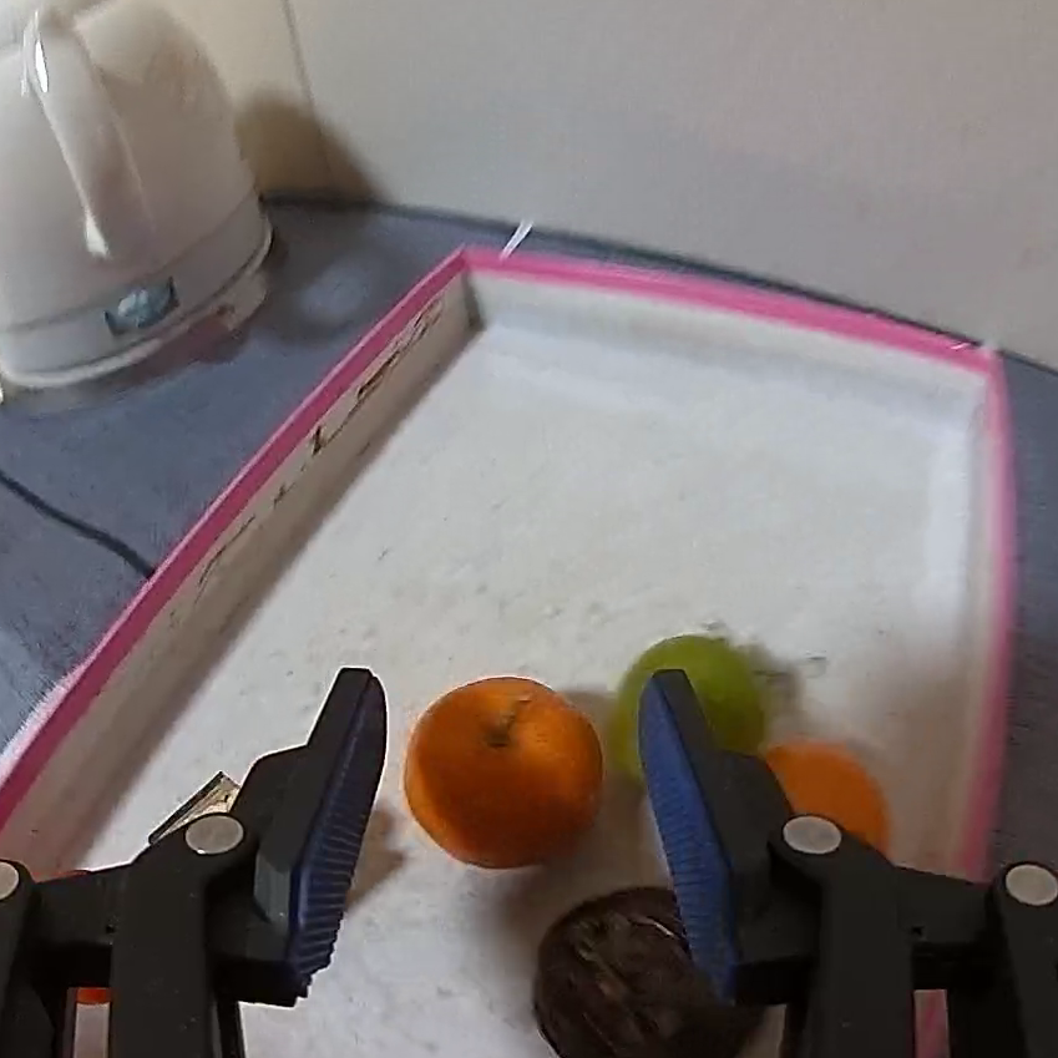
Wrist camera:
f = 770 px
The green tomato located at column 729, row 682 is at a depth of 0.149 metres.
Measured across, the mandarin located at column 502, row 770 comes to 0.038 metres.
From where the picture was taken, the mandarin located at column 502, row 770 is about 0.132 metres away.
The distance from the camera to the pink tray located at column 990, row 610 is 0.147 metres.
